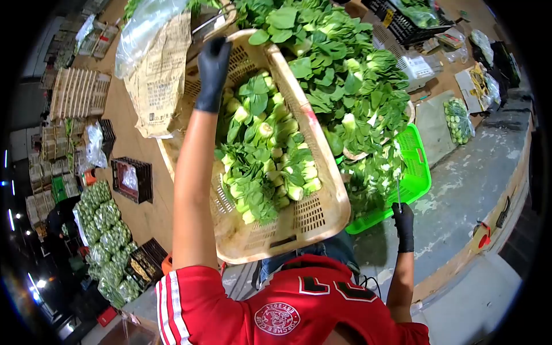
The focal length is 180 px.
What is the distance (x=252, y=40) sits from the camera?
1.243ft

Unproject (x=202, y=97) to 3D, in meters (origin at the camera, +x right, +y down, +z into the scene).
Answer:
(-0.131, -0.139, 0.286)

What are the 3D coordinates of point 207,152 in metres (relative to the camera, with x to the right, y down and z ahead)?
(-0.120, -0.037, 0.306)

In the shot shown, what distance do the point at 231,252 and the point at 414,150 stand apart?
4.078 ft

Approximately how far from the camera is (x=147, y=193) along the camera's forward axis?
5.023ft

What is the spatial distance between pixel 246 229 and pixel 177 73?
0.659 meters

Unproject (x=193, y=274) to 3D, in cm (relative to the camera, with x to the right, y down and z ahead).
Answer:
(-10.0, 12.7, 17.6)

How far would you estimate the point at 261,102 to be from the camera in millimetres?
662

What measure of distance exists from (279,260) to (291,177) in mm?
376

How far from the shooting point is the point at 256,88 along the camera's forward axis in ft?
2.159

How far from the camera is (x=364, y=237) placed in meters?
0.975

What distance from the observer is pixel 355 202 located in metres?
1.040

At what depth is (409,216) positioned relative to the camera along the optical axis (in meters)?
0.387

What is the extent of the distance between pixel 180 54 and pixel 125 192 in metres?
1.995

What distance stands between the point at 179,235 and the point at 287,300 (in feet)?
0.609

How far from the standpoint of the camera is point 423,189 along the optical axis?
0.883 meters

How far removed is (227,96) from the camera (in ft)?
2.310
